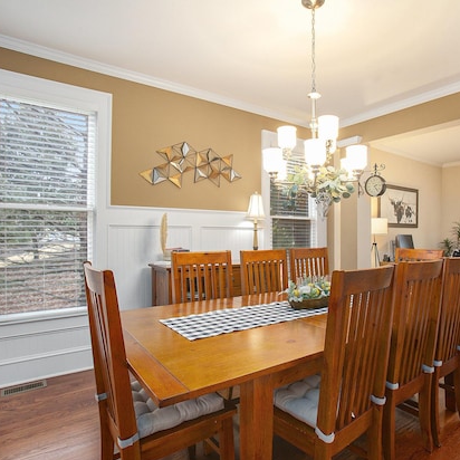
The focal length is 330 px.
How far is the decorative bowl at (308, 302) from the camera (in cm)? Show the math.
Opposite edges: (290, 306), (328, 301)
Real size ≈ 23.2 cm
Size in pixels = √((328 − 290)² + (306 − 301)²) = 38 px
Depth = focal length × real size / size in pixels = 330 × 23.2 / 38 = 201.5 cm
